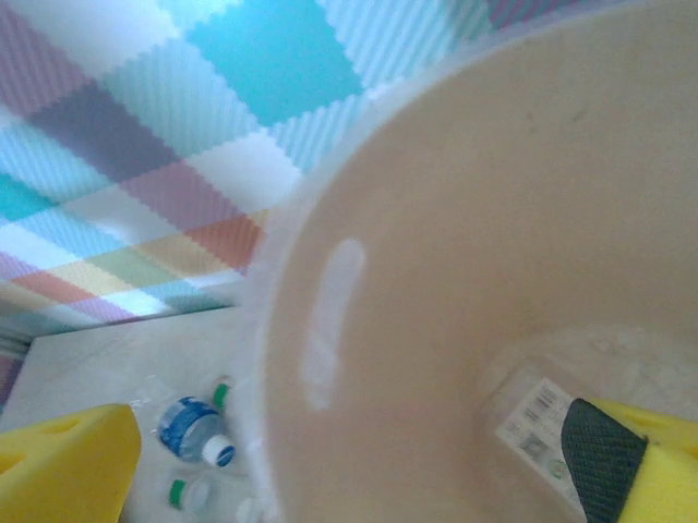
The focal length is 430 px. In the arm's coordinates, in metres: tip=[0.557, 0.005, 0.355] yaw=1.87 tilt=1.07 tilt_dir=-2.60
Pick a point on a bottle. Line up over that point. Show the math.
Bottle: at (190, 425)
Spot straight below the gripper: (515, 502)
Gap right in the image ≈ -0.325 m
Gap up in the image ≈ 0.082 m
Image right, in the arm's axes = (cos(yaw), sin(yaw)) = (cos(1.87), sin(1.87)) = (-0.295, 0.956)
Image up, in the arm's axes = (-sin(yaw), cos(yaw)) = (-0.956, -0.295)
Move = gap right × image right + gap up × image up = -0.325 × (-0.295, 0.956) + 0.082 × (-0.956, -0.295) = (0.017, -0.335) m
Target = tip + move = (0.557, 0.005) + (0.017, -0.335) = (0.574, -0.330) m
Distance to move = √(0.017² + (-0.335)²) = 0.335 m
Lined up before moving (within 0.02 m)? 0.335 ≥ 0.02, so no
